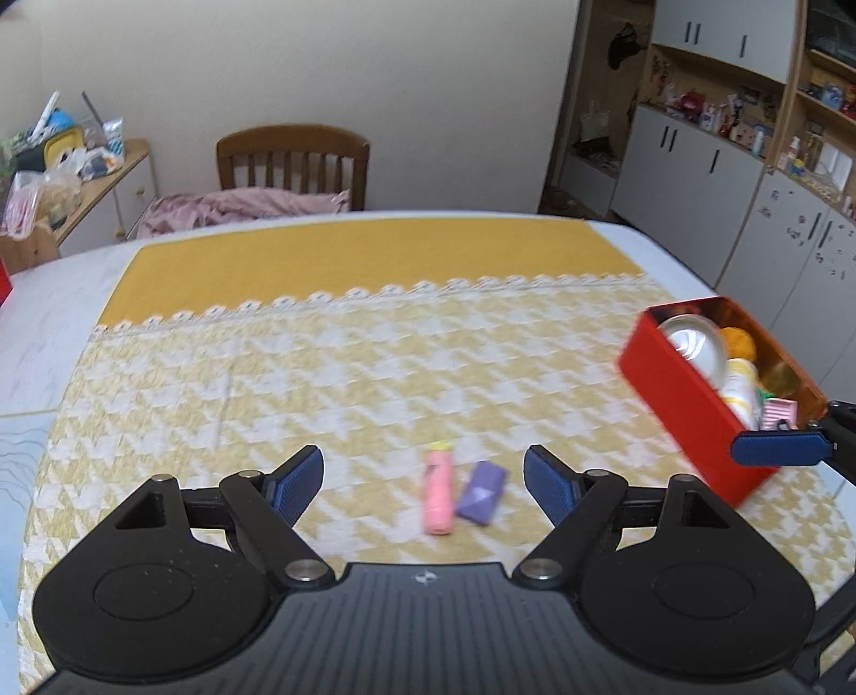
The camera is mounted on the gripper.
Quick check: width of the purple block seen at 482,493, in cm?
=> 2.3 cm
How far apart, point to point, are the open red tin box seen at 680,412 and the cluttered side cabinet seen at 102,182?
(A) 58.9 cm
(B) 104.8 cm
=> (B) 104.8 cm
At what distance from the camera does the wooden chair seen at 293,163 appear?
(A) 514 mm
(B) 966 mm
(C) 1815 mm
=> (B) 966 mm
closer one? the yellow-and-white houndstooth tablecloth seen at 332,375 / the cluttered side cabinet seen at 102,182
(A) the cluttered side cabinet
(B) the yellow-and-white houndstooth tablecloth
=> (B) the yellow-and-white houndstooth tablecloth
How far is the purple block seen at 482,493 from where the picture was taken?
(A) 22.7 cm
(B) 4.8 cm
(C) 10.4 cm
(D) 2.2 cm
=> (A) 22.7 cm
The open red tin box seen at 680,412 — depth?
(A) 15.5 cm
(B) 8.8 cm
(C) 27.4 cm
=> (C) 27.4 cm
